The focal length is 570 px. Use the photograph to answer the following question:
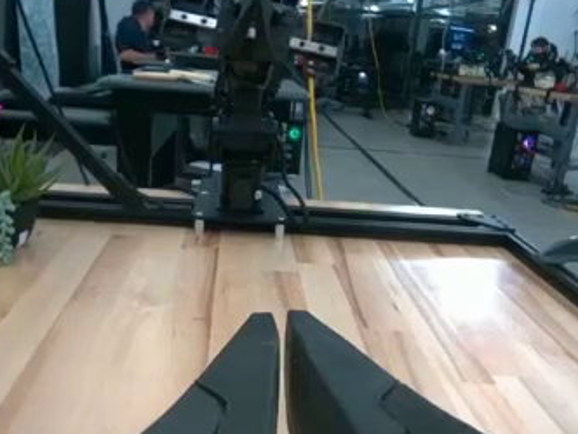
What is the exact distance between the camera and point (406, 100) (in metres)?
6.193

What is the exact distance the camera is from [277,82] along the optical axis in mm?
707

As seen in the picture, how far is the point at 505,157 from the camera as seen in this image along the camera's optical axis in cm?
545.7

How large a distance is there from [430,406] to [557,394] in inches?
17.58

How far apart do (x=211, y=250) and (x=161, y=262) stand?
0.074 m

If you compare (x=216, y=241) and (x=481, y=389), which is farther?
(x=216, y=241)

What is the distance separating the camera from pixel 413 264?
705mm

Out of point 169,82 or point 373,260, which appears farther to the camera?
point 169,82

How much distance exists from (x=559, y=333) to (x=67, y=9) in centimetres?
560.1

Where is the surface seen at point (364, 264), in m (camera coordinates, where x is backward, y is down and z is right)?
(-0.689, 0.057, 0.088)

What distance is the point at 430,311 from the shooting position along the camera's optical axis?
58.3cm

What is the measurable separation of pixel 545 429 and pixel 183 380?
262 millimetres

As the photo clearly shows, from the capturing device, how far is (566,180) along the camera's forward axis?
515.5 centimetres

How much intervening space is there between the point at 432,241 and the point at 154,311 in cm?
42.8

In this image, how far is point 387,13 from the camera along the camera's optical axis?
601.8cm

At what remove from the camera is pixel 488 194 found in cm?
486.6

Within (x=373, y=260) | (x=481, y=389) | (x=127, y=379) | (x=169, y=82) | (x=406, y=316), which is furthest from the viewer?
(x=169, y=82)

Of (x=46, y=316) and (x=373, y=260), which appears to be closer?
(x=46, y=316)

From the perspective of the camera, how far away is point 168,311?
0.520 m

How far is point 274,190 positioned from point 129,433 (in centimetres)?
49.9

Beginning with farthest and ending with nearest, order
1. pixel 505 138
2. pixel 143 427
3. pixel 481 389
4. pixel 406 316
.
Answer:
1. pixel 505 138
2. pixel 406 316
3. pixel 481 389
4. pixel 143 427

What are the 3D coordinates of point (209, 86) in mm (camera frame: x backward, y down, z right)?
(-1195, -276, -171)

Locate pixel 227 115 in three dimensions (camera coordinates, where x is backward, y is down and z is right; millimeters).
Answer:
(-725, -129, -82)
